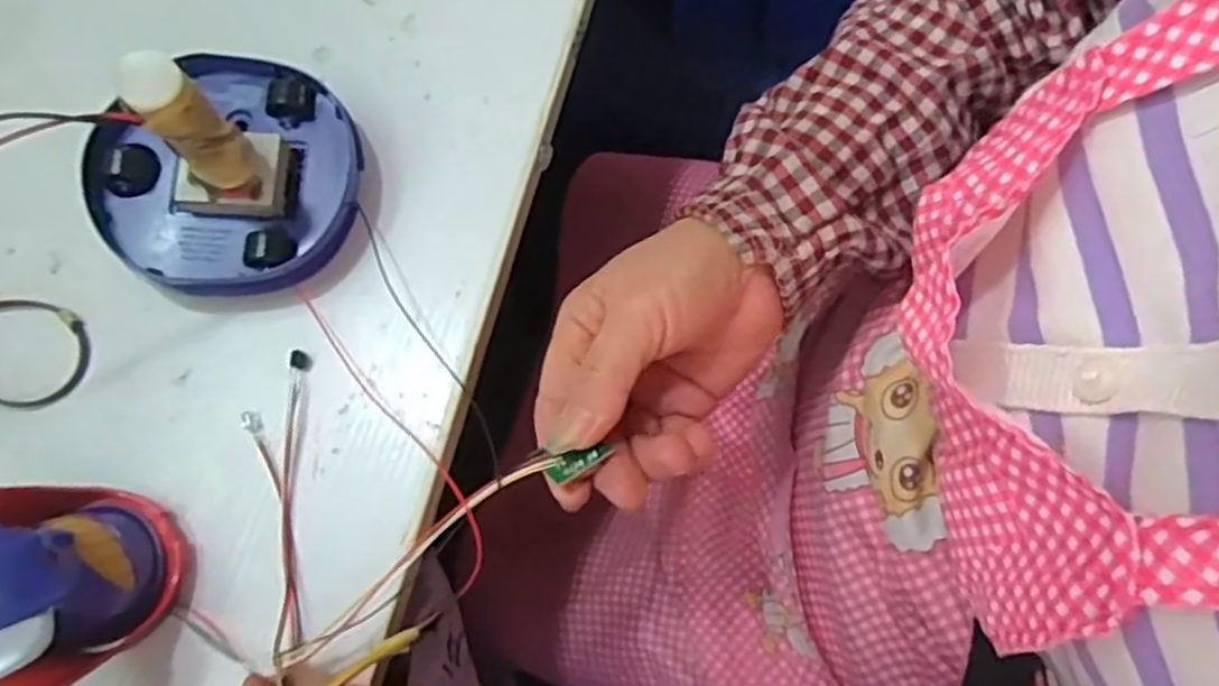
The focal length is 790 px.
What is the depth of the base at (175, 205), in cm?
31.6
